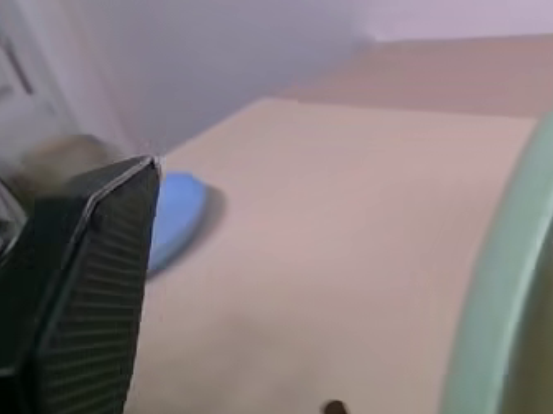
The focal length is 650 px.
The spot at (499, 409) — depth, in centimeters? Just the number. 8.0
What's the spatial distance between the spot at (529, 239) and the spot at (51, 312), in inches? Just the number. 2.3
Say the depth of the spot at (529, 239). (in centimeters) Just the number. 8.3
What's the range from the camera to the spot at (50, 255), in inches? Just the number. 2.7
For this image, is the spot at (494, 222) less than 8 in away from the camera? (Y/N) Y
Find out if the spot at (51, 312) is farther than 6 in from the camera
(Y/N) N
